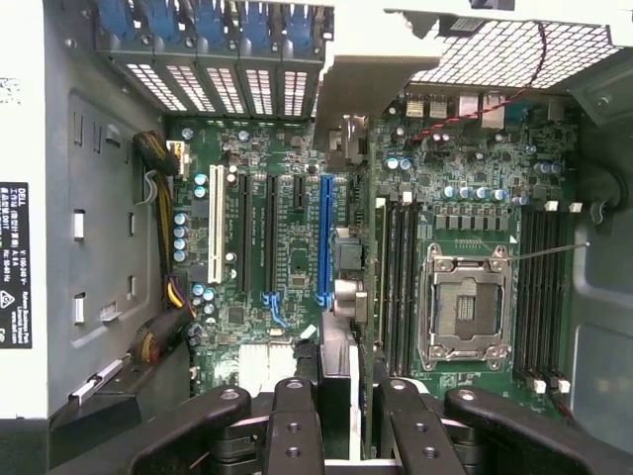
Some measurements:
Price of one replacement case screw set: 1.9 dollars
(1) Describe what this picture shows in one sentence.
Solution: A black robotic gripper reaches into an open Dell computer case, over a green motherboard with expansion slots, memory slots and a processor socket.
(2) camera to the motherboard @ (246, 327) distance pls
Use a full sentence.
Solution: The z-distance from the camera to the motherboard @ (246, 327) is 30.0 cm.
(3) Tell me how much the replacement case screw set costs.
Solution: The replacement case screw set costs 1.9 dollars.
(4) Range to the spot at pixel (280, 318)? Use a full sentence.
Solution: The camera's distance to the spot at pixel (280, 318) comes out to 30.1 cm.
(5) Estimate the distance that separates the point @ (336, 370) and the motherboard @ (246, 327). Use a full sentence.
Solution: The motherboard @ (246, 327) lies at a distance from the point @ (336, 370) of about 19.1 cm.
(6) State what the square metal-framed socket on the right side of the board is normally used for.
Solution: Holding the computer's processor
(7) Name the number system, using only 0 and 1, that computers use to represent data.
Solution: Binary
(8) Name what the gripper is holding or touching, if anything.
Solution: A circuit board seen edge-on
